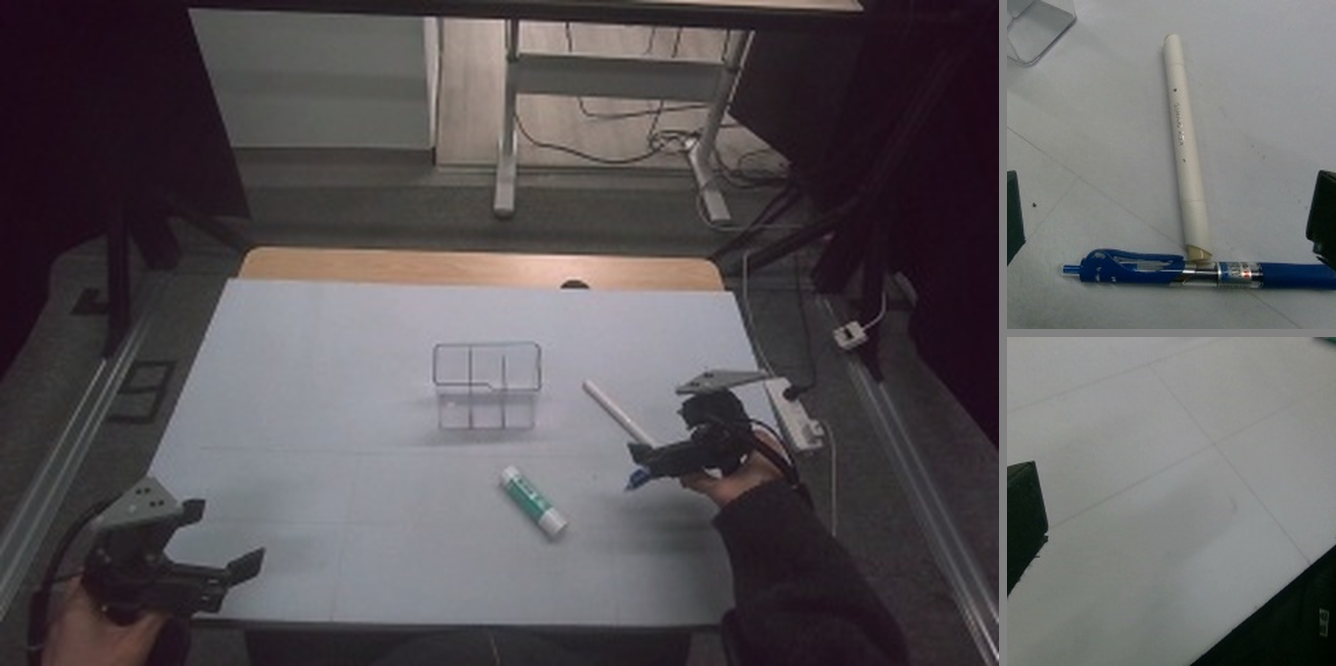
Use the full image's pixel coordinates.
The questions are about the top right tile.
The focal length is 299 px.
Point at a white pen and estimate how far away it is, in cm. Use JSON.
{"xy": [1184, 144], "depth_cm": 16.5}
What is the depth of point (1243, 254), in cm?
15.1
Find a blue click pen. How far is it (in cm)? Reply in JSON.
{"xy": [1202, 270], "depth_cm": 14.1}
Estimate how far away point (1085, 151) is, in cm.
17.9
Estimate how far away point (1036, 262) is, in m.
0.154
